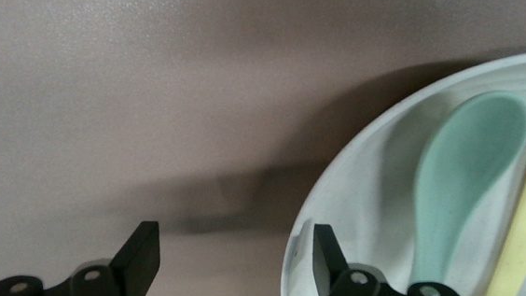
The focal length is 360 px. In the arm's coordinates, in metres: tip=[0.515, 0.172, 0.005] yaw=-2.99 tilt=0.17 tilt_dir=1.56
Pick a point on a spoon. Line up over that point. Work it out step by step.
Spoon: at (476, 144)
Going straight down, the gripper lands at: (237, 241)
Error right in the image ≈ 0.098 m
Error up in the image ≈ 0.053 m
Image right, in the arm's axes = (cos(yaw), sin(yaw)) = (cos(-2.99), sin(-2.99)) = (-0.989, -0.151)
Image up, in the arm's axes = (-sin(yaw), cos(yaw)) = (0.151, -0.989)
Move = error right × image right + error up × image up = 0.098 × (-0.989, -0.151) + 0.053 × (0.151, -0.989) = (-0.089, -0.067) m
New position = tip + move = (0.515, 0.172) + (-0.089, -0.067) = (0.426, 0.105) m
Distance to move = √((-0.089)² + (-0.067)²) = 0.111 m
Lined up before moving (within 0.02 m)? 0.111 ≥ 0.02, so no
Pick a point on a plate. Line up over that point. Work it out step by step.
Plate: at (362, 195)
Going straight down, the gripper lands at: (237, 241)
Error right in the image ≈ 0.056 m
Error up in the image ≈ 0.027 m
Image right, in the arm's axes = (cos(yaw), sin(yaw)) = (cos(-2.99), sin(-2.99)) = (-0.989, -0.151)
Image up, in the arm's axes = (-sin(yaw), cos(yaw)) = (0.151, -0.989)
Move = error right × image right + error up × image up = 0.056 × (-0.989, -0.151) + 0.027 × (0.151, -0.989) = (-0.051, -0.035) m
New position = tip + move = (0.515, 0.172) + (-0.051, -0.035) = (0.464, 0.137) m
Distance to move = √((-0.051)² + (-0.035)²) = 0.062 m
Lined up before moving (within 0.02 m)? 0.062 ≥ 0.02, so no
